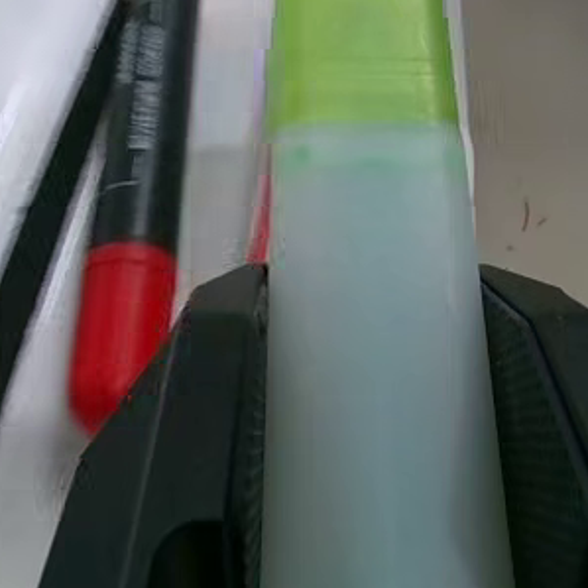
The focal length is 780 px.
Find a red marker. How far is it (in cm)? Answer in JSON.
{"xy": [130, 266], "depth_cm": 13.1}
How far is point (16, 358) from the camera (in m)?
0.136
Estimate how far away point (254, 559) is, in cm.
6.8
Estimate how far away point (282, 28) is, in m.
0.108
